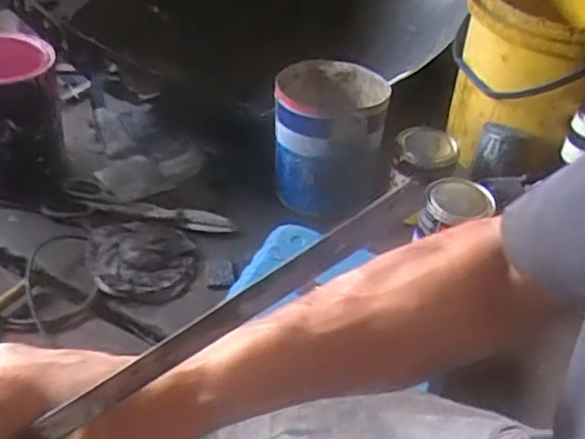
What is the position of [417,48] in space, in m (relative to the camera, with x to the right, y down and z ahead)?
(0.234, -0.320, 1.257)

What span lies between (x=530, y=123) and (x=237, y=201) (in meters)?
0.492

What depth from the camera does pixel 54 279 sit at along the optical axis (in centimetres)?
91.9

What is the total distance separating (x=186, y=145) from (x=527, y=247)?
32.54 inches

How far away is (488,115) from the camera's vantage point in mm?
1108

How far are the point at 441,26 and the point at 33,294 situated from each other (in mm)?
848

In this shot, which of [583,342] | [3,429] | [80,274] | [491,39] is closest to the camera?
[3,429]

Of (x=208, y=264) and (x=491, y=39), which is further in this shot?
(x=491, y=39)

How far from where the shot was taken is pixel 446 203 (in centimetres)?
92.2

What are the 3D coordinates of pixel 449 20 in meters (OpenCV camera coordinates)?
(0.294, -0.371, 1.251)

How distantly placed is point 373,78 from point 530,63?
0.764ft

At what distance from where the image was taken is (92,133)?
116.8 centimetres

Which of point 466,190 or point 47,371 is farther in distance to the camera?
point 466,190

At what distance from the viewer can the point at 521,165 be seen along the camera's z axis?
102.8cm

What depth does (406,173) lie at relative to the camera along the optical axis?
38.80 inches

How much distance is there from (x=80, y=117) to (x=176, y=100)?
198 mm

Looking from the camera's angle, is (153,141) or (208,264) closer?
(208,264)

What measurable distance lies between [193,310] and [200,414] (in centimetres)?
61.3

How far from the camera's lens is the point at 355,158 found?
1.005 metres

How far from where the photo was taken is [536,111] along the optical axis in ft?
3.475

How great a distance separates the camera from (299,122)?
95.5cm

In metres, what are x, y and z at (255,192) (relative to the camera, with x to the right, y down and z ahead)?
(-0.059, -0.043, 1.074)

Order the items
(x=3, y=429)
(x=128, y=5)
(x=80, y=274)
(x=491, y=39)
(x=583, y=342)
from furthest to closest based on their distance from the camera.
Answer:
(x=128, y=5), (x=491, y=39), (x=80, y=274), (x=583, y=342), (x=3, y=429)
